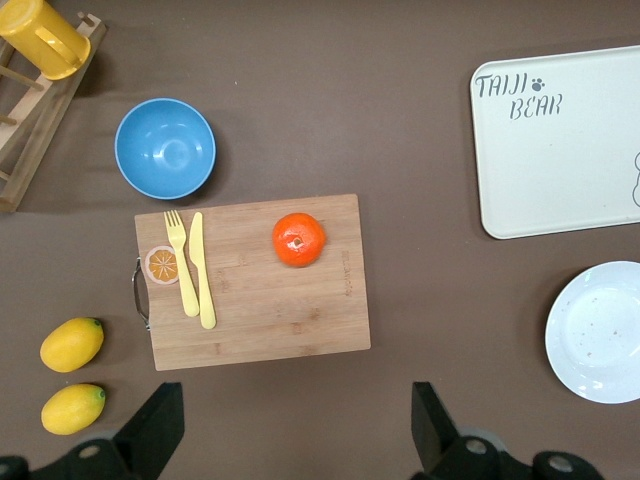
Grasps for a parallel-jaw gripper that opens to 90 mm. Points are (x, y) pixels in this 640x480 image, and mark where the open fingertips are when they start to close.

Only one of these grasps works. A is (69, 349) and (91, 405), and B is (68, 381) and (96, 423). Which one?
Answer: B

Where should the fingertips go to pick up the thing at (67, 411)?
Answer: [[57, 383], [98, 426]]

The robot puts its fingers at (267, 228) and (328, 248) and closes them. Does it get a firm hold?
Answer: Yes

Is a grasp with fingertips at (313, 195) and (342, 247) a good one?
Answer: No

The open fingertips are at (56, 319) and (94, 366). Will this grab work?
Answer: Yes

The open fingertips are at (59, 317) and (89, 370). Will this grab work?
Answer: Yes

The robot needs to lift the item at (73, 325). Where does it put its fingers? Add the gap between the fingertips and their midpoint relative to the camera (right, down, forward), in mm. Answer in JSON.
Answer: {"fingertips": [[60, 317], [92, 367]], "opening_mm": 87, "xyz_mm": [-358, 143, 558]}

